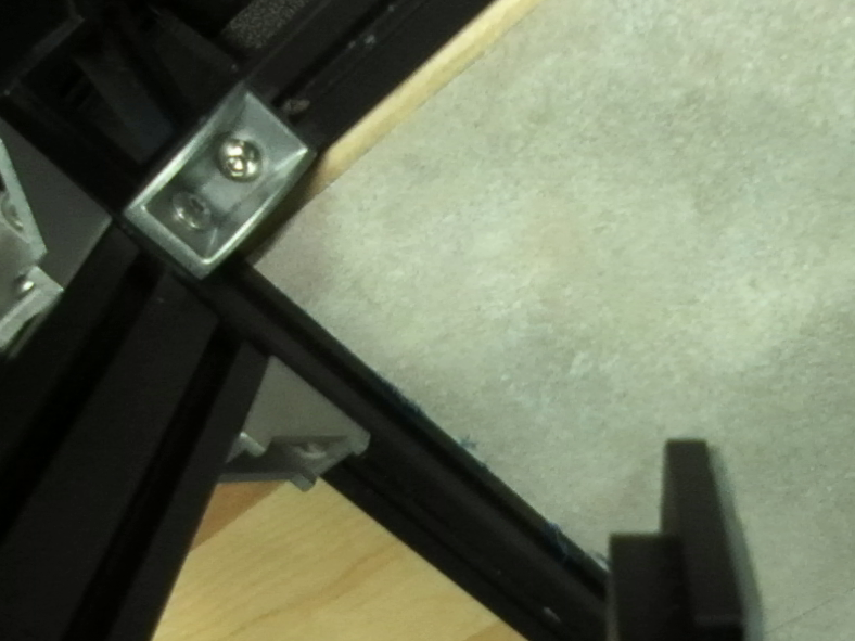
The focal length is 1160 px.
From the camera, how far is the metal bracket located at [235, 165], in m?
Around 0.230 m.

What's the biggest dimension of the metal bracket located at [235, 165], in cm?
3.4 cm end to end.

